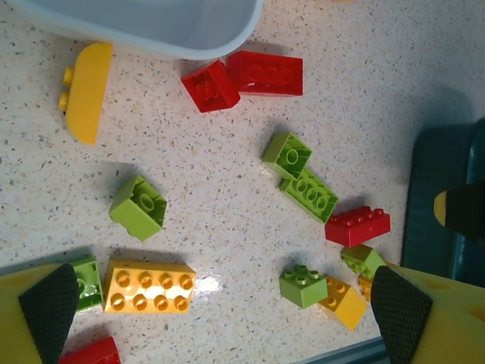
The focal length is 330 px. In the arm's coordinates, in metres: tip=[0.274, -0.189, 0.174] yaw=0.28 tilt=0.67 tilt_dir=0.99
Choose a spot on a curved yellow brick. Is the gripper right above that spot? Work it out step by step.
Curved yellow brick: pixel (87, 91)
Going straight down, the gripper lands at: (117, 204)
Offset right in the image: about -0.018 m
Offset up in the image: about 0.071 m
Image right, in the arm's axes = (cos(yaw), sin(yaw)) = (cos(0.28), sin(0.28)) = (0.961, 0.276)
Image up, in the arm's axes = (-sin(yaw), cos(yaw)) = (-0.276, 0.961)
Move = offset right * image right + offset up * image up = -0.018 * (0.961, 0.276) + 0.071 * (-0.276, 0.961) = (-0.037, 0.063) m
New position = tip + move = (0.274, -0.189) + (-0.037, 0.063) = (0.237, -0.126) m
Distance to move = sqrt((-0.037)^2 + 0.063^2) = 0.073 m
Lined up (within 0.02 m)? 0.073 >= 0.02, so no
